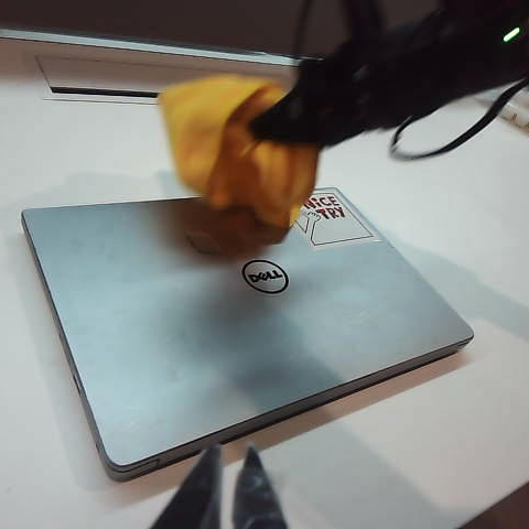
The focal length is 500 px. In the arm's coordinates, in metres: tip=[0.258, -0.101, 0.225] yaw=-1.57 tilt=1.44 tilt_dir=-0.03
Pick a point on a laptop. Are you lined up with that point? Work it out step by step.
Laptop: pixel (240, 332)
Spot straight below the gripper: below the image
Gap right in the image ≈ 0.020 m
Gap up in the image ≈ 0.212 m
Image right, in the arm's axes = (cos(yaw), sin(yaw)) = (cos(-1.57), sin(-1.57)) = (0.001, -1.000)
Image up, in the arm's axes = (-sin(yaw), cos(yaw)) = (1.000, 0.001)
Move = gap right × image right + gap up × image up = 0.020 × (0.001, -1.000) + 0.212 × (1.000, 0.001) = (0.212, -0.020) m
New position = tip + move = (0.258, -0.101) + (0.212, -0.020) = (0.470, -0.121) m
Distance to move = √(0.212² + (-0.020)²) = 0.213 m
Lined up (within 0.02 m)? 0.213 ≥ 0.02, so no
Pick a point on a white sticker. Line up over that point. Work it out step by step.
White sticker: pixel (337, 216)
Spot straight below the gripper: below the image
Gap right in the image ≈ 0.107 m
Gap up in the image ≈ 0.402 m
Image right, in the arm's axes = (cos(yaw), sin(yaw)) = (cos(-1.57), sin(-1.57)) = (0.001, -1.000)
Image up, in the arm's axes = (-sin(yaw), cos(yaw)) = (1.000, 0.001)
Move = gap right × image right + gap up × image up = 0.107 × (0.001, -1.000) + 0.402 × (1.000, 0.001) = (0.402, -0.107) m
New position = tip + move = (0.258, -0.101) + (0.402, -0.107) = (0.660, -0.208) m
Distance to move = √(0.402² + (-0.107)²) = 0.416 m
Lined up before the move (within 0.02 m)? 0.416 ≥ 0.02, so no
